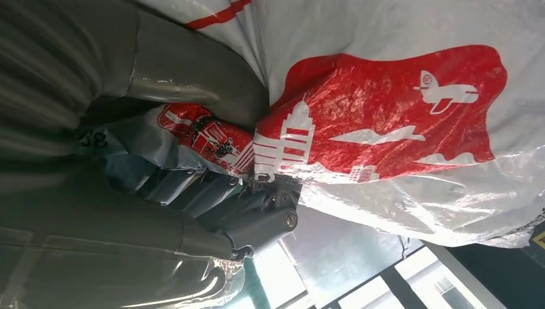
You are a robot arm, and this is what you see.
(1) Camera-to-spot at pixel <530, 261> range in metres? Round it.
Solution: 0.25 m
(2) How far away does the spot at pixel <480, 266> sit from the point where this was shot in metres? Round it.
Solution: 0.26 m
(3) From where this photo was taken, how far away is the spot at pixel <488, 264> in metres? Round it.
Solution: 0.26 m
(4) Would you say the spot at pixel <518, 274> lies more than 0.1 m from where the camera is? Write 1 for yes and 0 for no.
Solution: 1
